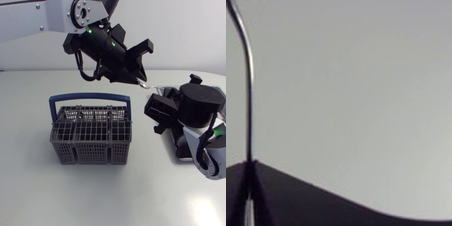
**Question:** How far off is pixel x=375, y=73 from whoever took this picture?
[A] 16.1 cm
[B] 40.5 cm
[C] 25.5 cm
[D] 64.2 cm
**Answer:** D

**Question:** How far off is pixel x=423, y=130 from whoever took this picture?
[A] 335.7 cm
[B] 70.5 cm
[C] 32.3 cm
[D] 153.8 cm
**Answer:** B

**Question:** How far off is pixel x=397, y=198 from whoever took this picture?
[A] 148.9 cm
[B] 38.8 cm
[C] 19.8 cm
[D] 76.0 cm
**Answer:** D

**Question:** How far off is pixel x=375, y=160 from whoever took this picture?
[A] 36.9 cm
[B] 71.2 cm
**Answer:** B

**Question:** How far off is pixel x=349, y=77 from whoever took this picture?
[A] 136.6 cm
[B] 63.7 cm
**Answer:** B

